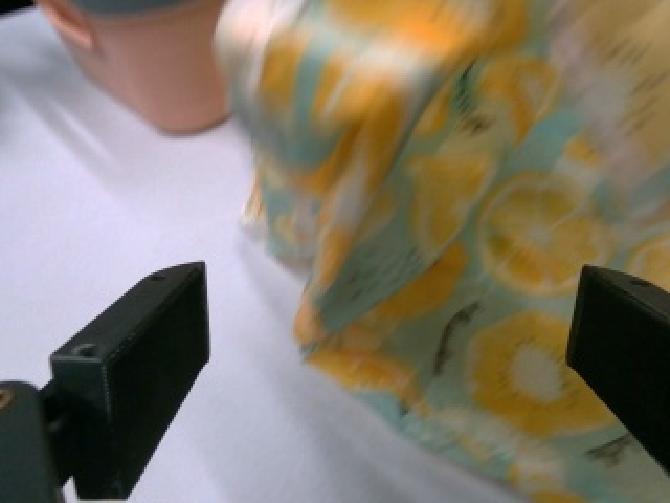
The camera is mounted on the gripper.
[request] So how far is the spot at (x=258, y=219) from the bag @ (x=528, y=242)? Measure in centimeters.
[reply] 12.3
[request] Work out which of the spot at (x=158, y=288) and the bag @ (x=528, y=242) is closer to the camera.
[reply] spot at (x=158, y=288)
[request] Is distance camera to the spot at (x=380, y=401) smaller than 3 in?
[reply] No
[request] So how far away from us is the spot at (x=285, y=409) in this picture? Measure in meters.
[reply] 0.158
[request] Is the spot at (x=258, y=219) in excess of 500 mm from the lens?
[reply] No
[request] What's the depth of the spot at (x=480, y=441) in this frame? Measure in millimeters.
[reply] 140
